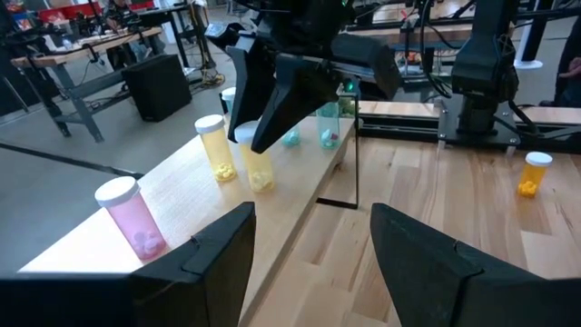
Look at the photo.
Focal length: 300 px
Would taping a card over the left half of the image leave the pink bottle at 118,195 mostly uncovered?
A. yes B. no
Answer: B
Which side of the yellow medicine bottle at 209,125, left or right as the camera sees it, would you poke so that it slides farther from the pink bottle at 118,195?
A. left B. right
Answer: A
Would a rule saying the gripper must be to the right of the yellow medicine bottle at 209,125, in the camera's view, be satisfied?
A. yes B. no
Answer: A
